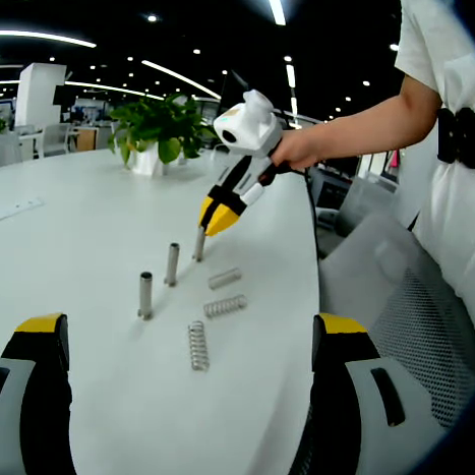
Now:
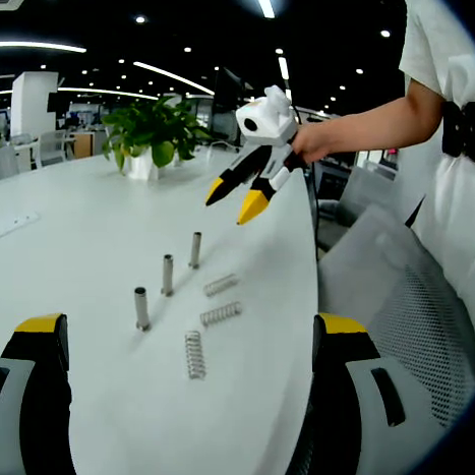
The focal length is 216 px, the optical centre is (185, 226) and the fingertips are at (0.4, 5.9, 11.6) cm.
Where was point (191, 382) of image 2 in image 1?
[194, 374]
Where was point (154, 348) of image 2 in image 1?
[156, 337]
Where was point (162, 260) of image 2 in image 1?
[167, 249]
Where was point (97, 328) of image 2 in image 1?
[97, 315]
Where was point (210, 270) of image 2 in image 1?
[213, 263]
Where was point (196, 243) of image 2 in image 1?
[201, 236]
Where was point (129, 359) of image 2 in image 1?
[131, 347]
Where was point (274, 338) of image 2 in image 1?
[276, 333]
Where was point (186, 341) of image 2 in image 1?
[189, 331]
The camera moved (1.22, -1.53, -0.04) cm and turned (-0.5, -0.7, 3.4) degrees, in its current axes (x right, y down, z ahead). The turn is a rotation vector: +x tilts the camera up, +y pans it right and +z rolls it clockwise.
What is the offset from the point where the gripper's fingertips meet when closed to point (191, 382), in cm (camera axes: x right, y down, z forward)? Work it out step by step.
Same point in image 1: (194, 374)
Lens distortion: too large to triangulate
Depth ≈ 16.3 cm
Right of the camera ≈ 0.6 cm
Down from the camera ≈ 14.6 cm
Offset = (right, down, depth) − fingertips = (0.6, 14.6, 16.3) − (0.4, 5.9, 11.6) = (0.2, 8.7, 4.7) cm
Between the fingers? no
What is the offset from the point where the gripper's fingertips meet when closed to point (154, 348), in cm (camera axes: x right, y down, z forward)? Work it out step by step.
Same point in image 1: (156, 337)
Lens distortion: too large to triangulate
Depth ≈ 19.6 cm
Right of the camera ≈ -3.2 cm
Down from the camera ≈ 12.6 cm
Offset = (right, down, depth) − fingertips = (-3.2, 12.6, 19.6) − (0.4, 5.9, 11.6) = (-3.6, 6.7, 8.0) cm
Between the fingers? no
